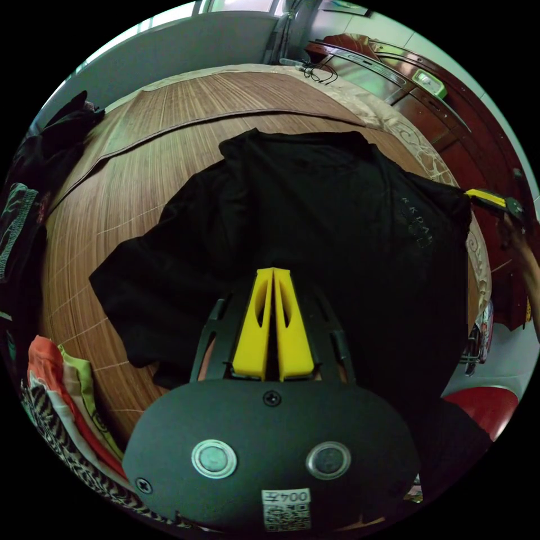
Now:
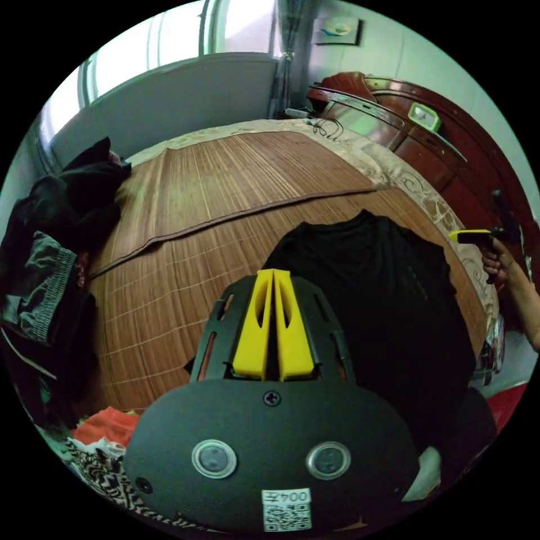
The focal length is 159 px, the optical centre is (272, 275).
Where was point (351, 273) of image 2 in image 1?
[317, 176]
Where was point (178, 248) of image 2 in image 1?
[120, 160]
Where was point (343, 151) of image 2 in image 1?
[334, 93]
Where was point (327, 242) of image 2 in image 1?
[289, 144]
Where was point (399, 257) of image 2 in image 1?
[385, 182]
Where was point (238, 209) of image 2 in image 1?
[192, 119]
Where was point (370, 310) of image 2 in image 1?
[342, 222]
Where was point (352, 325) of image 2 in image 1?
[312, 235]
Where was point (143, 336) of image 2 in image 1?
[72, 253]
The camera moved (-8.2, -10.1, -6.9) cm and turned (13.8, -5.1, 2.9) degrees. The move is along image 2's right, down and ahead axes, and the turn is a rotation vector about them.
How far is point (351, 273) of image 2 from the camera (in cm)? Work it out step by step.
In image 1: (317, 176)
Lens distortion: too large to triangulate
Depth by eye ~ 31.3 cm
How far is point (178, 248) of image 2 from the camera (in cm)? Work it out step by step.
In image 1: (120, 160)
Lens distortion: too large to triangulate
Depth by eye ~ 31.4 cm
